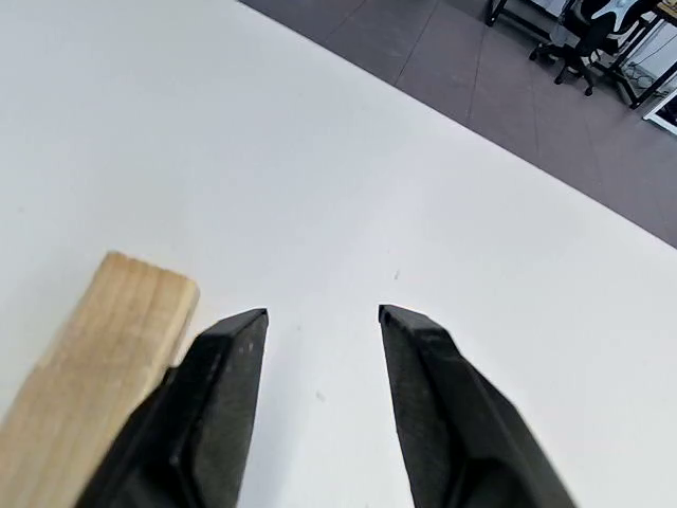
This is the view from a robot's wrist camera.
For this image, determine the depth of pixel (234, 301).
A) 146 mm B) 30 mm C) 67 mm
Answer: A
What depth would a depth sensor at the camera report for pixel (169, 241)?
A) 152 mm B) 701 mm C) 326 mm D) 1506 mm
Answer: A
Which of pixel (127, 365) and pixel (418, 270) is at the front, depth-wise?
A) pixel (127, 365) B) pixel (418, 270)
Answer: A
